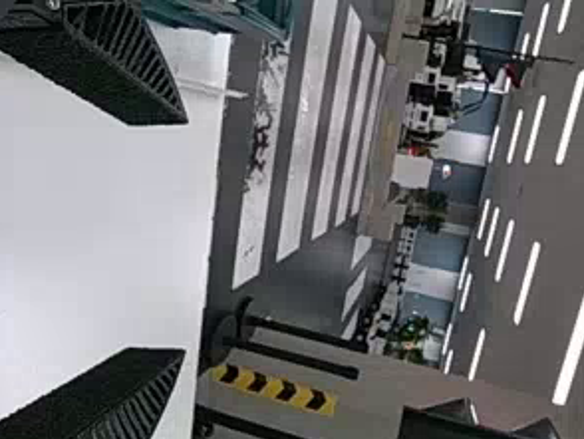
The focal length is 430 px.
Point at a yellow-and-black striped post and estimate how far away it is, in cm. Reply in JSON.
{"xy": [314, 402], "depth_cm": 253.6}
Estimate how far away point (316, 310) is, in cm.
528.9
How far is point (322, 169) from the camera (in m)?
4.16
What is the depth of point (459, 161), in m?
13.01
